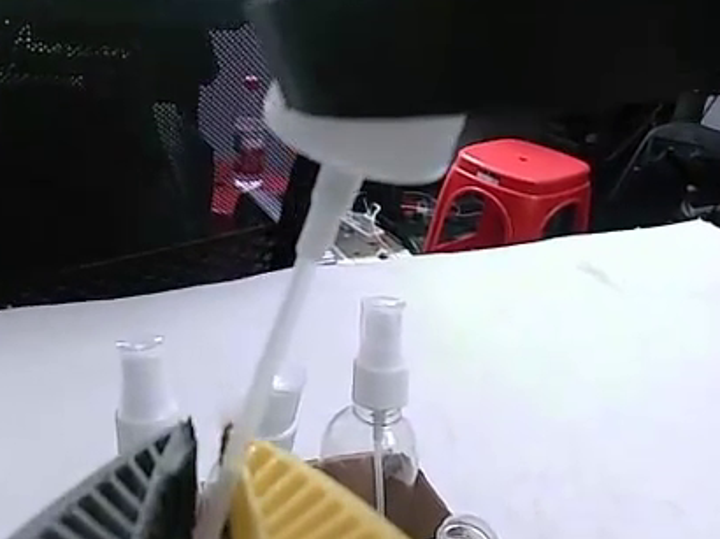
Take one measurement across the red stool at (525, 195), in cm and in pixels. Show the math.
Actual size ≈ 33.1 cm
Edges: (438, 195), (590, 195)
Size in the image = 590 − 438 = 152 px
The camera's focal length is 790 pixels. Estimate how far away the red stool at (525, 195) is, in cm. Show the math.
Depth = focal length × actual size ÷ size in the image = 790 × 33.1 ÷ 152 = 172.0 cm
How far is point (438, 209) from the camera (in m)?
1.907
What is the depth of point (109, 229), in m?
0.717
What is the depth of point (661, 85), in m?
0.067
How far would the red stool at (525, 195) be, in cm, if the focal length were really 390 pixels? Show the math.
Depth = focal length × actual size ÷ size in the image = 390 × 33.1 ÷ 152 = 84.9 cm
